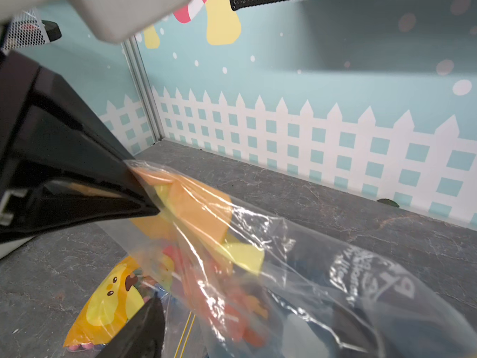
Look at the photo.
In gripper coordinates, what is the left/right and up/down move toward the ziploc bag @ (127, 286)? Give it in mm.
left by 163, down by 177
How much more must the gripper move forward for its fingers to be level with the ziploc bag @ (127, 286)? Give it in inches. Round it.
6
